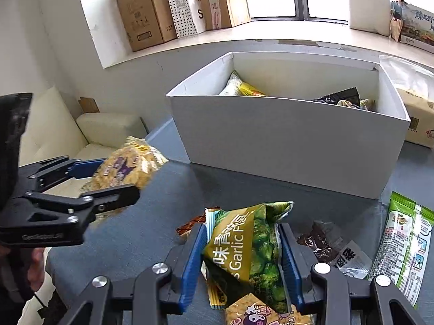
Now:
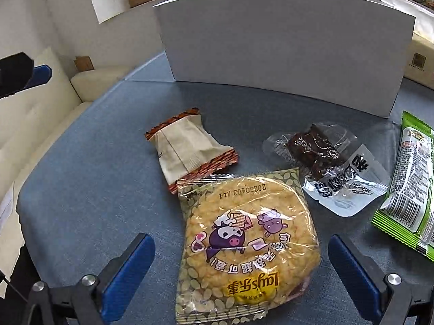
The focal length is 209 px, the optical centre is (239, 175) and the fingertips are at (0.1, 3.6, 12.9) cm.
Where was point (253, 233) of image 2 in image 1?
[272, 317]
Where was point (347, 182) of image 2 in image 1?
[338, 270]
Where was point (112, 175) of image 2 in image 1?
[148, 258]
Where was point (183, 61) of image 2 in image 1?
[197, 148]
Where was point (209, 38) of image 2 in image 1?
[222, 133]
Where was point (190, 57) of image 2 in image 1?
[204, 146]
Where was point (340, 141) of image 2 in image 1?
[334, 239]
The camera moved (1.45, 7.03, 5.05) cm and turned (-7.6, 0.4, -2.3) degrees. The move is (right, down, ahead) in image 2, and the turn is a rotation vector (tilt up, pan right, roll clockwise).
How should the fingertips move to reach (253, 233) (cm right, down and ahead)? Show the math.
In image 1: (272, 317)
Lens distortion: too large to triangulate
Depth by eye: about 11.1 cm
Right of the camera = (x - centre x) * depth / focal length = (253 - 239) * 11.1 / 209 = 0.7 cm
Down from the camera = (y - centre y) * depth / focal length = (233 - 175) * 11.1 / 209 = 3.1 cm
From the fingertips = (right, down, depth) - fingertips = (0.7, 3.1, 11.1) - (0.1, 3.6, 12.9) = (0.6, -0.5, -1.8) cm
Between the fingers? yes
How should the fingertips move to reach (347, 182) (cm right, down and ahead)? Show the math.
In image 1: (338, 270)
Lens distortion: too large to triangulate
Depth by eye: about 13.6 cm
Right of the camera: about 7.8 cm
Down from the camera: about 0.5 cm
From the fingertips = (right, down, depth) - fingertips = (7.8, 0.5, 13.6) - (0.1, 3.6, 12.9) = (7.7, -3.1, 0.7) cm
Between the fingers? no
